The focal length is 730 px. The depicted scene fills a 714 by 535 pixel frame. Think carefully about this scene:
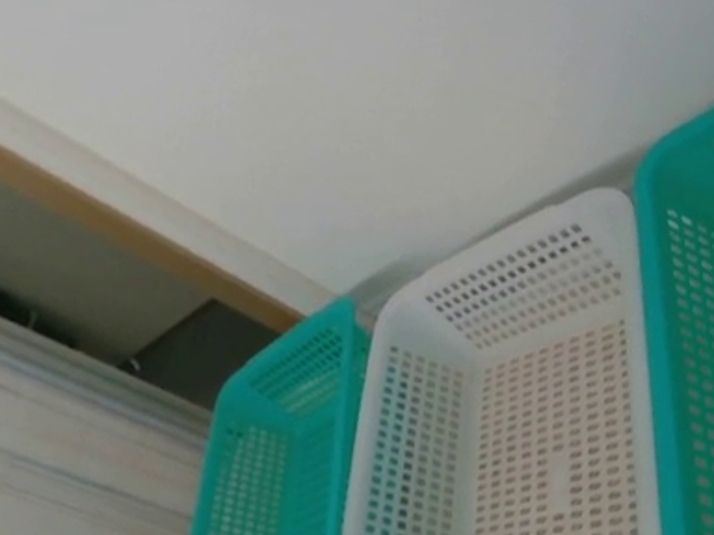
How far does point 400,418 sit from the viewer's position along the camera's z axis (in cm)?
64.0

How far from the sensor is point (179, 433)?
1.037 m

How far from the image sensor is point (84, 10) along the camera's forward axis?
24.26 inches

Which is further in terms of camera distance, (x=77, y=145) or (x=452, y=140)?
(x=77, y=145)

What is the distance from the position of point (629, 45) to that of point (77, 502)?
80.1 cm

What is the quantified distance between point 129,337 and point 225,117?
344.5 cm

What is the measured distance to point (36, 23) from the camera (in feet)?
2.077

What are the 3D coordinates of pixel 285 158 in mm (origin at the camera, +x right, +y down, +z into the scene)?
(-71, -106, 726)

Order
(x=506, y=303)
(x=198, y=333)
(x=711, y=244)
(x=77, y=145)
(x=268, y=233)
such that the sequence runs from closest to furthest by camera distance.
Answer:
(x=711, y=244)
(x=506, y=303)
(x=77, y=145)
(x=268, y=233)
(x=198, y=333)

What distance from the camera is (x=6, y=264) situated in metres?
3.476

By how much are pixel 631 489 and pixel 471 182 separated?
32.9 cm

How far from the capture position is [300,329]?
788mm

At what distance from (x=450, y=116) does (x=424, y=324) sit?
189 mm

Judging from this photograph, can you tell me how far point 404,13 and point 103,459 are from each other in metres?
0.691

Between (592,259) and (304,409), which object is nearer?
(592,259)

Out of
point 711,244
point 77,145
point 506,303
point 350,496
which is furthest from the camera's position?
point 77,145

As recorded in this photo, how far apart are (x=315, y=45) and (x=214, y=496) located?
49.4 centimetres

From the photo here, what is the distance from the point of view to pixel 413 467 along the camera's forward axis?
2.041 ft

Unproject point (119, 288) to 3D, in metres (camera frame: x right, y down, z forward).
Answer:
(-1.176, 0.108, 3.592)

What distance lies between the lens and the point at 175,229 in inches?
32.78

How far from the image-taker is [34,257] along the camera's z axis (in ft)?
11.252

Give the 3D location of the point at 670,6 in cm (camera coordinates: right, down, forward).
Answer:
(22.6, -18.8, 54.9)
